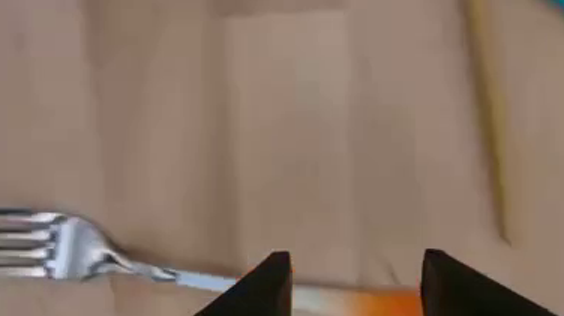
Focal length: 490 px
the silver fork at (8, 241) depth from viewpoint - 18.3 cm
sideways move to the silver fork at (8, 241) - Left by 12.7 cm
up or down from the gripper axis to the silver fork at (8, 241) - Down
